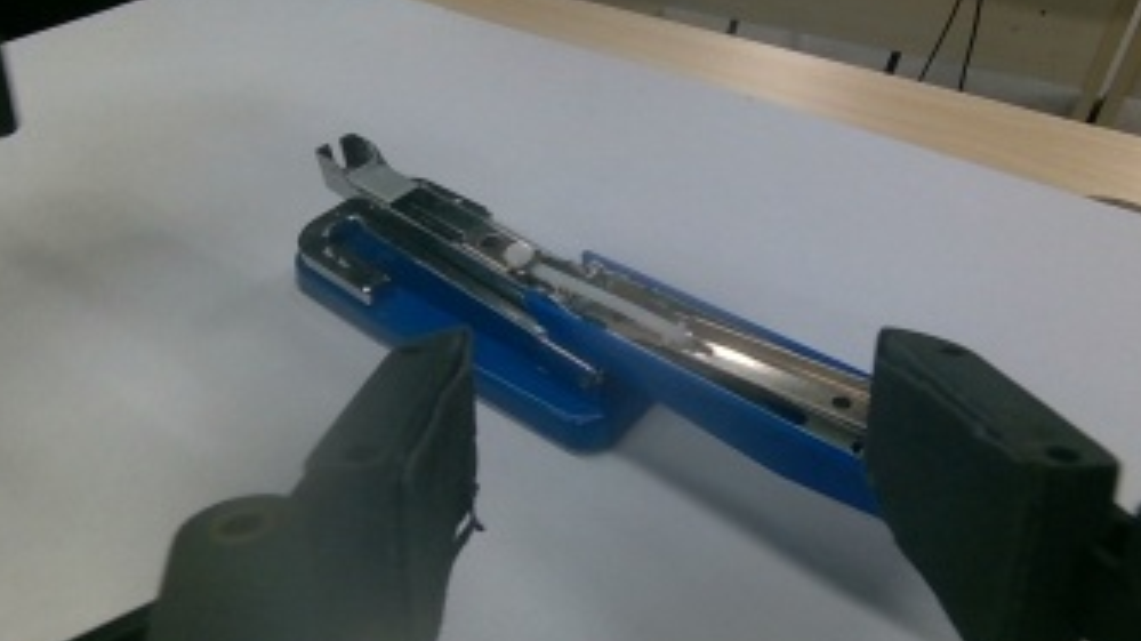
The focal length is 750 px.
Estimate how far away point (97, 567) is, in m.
0.176
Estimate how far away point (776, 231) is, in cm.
25.9
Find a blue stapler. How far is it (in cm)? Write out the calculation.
Pixel: (597, 344)
Edge pixels: (548, 434), (625, 270)
Size in pixels = √((625 − 548)² + (434 − 270)²) = 181 px
Physical size ≈ 4.7 cm
Distance from the camera = focal length × physical size ÷ size in pixels = 750 × 4.7 ÷ 181 = 19.5 cm
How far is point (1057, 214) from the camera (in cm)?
25.8
